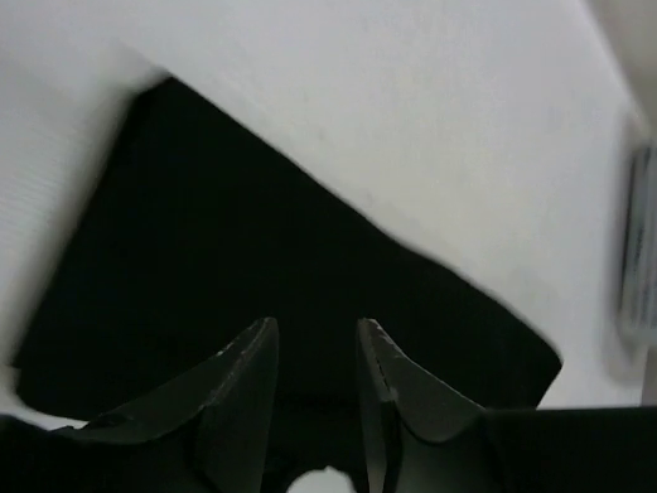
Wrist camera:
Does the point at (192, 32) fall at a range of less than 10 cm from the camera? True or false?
False
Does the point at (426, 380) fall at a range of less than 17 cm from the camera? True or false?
True
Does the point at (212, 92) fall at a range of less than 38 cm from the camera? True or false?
True
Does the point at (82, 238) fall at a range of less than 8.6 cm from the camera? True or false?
False
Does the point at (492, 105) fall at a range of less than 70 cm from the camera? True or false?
True
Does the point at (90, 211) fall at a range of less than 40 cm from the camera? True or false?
True
